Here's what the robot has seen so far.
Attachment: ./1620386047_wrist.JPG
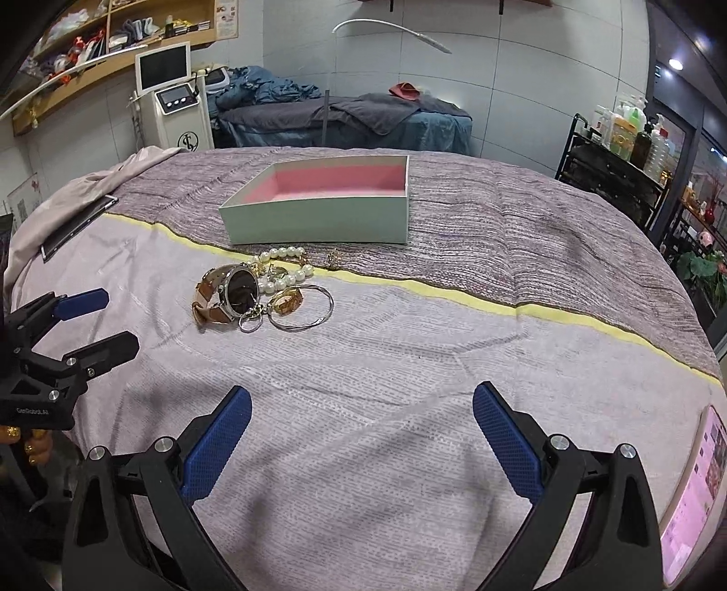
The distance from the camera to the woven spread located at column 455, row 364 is 16.0 centimetres.
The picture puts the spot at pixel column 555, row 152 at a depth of 91.5 centimetres.
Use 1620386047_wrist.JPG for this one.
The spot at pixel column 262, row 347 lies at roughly 18.0 centimetres from the camera.
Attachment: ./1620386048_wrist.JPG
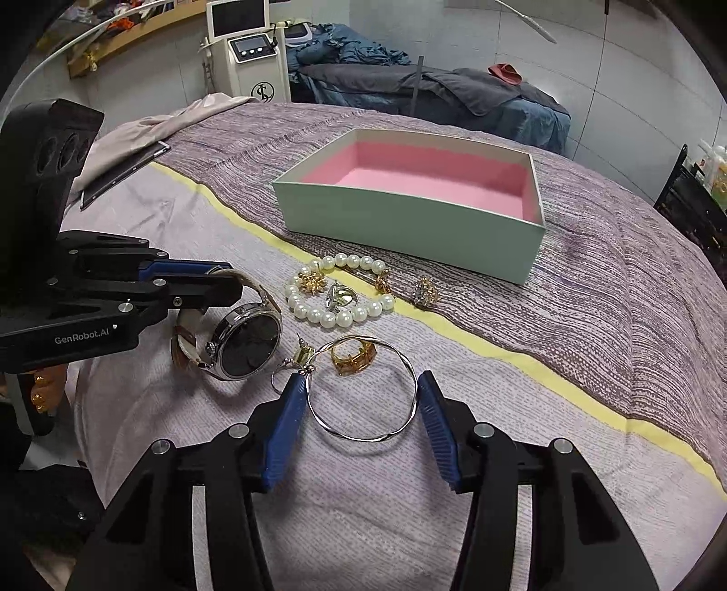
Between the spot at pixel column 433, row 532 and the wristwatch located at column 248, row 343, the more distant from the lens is the wristwatch located at column 248, row 343.
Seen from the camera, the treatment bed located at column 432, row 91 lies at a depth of 67.1 centimetres.
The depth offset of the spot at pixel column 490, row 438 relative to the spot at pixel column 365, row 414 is -5.6 centimetres.
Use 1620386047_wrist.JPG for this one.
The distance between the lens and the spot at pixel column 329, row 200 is 23.8 centimetres.
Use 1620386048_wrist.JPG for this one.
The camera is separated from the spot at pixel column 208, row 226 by 24.0 centimetres.
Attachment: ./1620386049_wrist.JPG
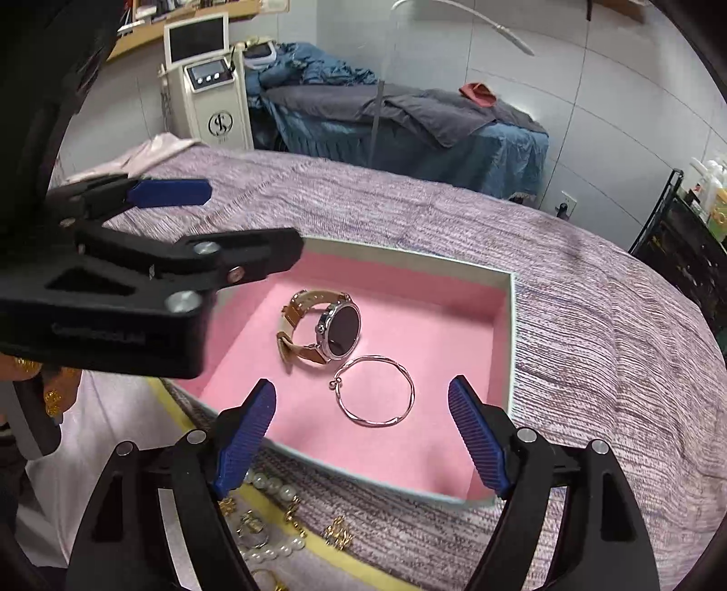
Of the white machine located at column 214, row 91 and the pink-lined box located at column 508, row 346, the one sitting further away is the white machine.
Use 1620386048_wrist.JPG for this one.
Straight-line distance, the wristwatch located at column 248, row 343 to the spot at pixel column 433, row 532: 11.6 centimetres.
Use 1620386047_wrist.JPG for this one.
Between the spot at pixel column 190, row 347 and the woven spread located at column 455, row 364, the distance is 18.8 centimetres.
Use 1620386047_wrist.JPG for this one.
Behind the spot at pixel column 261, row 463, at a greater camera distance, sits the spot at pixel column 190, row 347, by 5.8 centimetres.
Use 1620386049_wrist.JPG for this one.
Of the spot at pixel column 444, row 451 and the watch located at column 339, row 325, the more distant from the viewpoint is the watch located at column 339, row 325.
